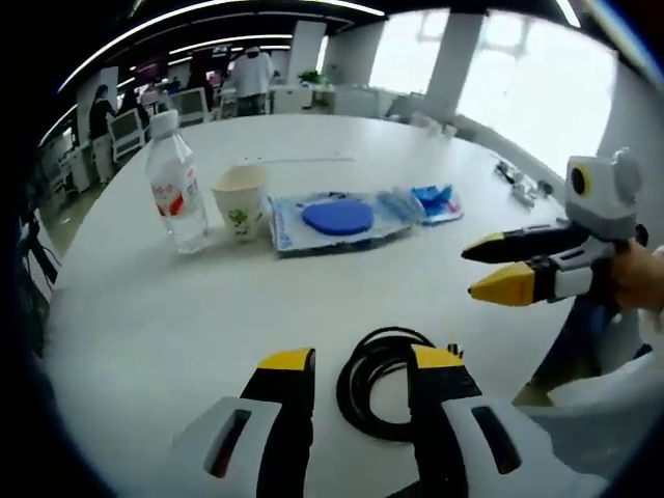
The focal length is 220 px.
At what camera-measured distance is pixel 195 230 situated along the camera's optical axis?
0.709ft

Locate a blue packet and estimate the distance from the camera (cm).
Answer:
[431,202], 39.2 cm

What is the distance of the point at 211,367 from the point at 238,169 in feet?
0.76

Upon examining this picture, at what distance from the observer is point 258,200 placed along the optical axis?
0.763 feet

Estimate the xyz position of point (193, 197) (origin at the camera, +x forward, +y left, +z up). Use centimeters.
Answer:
(19.1, 17.6, 6.3)

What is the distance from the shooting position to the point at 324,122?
0.78 meters

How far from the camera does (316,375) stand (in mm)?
170

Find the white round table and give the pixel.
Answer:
(135,311)

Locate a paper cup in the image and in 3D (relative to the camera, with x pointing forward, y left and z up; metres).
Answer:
(239, 202), at (0.214, 0.125, 0.057)

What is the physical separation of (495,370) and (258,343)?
0.861 ft

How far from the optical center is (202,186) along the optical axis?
0.34m

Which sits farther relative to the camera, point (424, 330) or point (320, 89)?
point (320, 89)

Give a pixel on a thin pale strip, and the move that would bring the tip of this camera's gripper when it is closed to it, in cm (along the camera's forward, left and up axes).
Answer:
(301, 159), offset (34.5, 11.8, 27.2)

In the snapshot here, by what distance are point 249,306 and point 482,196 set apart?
0.64 metres

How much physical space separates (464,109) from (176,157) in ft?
9.80

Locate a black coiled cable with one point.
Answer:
[384,379]

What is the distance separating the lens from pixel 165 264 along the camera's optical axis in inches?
8.18

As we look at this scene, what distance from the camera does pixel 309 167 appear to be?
44.3 cm

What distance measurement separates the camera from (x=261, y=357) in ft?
0.56

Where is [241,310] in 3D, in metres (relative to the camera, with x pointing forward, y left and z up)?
(0.198, 0.113, -0.057)

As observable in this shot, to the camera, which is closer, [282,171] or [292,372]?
[292,372]

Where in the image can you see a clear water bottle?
(174, 187)

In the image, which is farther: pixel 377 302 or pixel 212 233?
pixel 212 233
